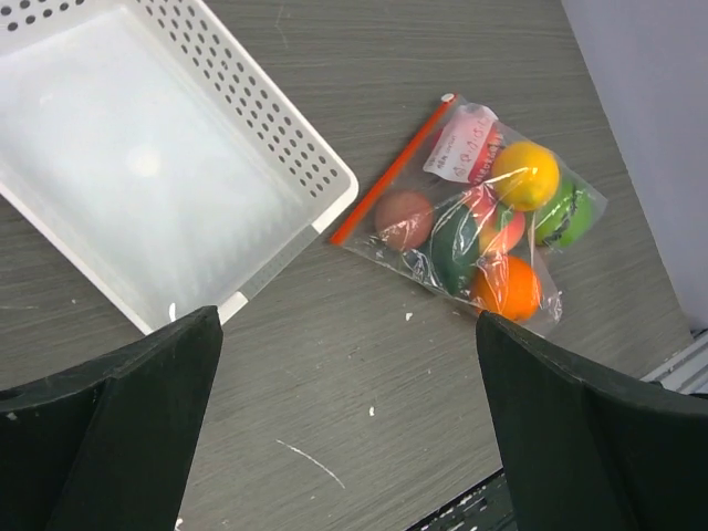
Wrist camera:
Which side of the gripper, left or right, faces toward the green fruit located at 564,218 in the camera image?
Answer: right
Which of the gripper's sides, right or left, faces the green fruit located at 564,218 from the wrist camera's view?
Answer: right
